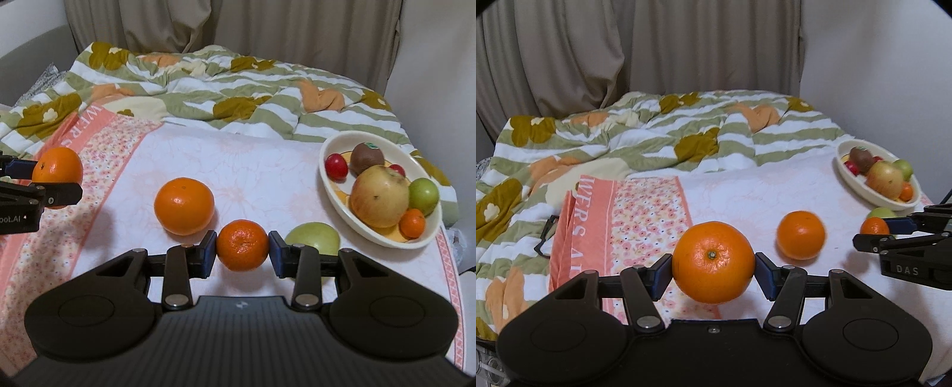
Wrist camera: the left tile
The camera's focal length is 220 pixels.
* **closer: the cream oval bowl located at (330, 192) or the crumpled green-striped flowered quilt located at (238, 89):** The cream oval bowl.
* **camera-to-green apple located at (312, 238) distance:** 6.9 in.
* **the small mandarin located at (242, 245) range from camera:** 4.9 in.
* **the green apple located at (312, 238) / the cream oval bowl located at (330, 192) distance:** 2.8 in.
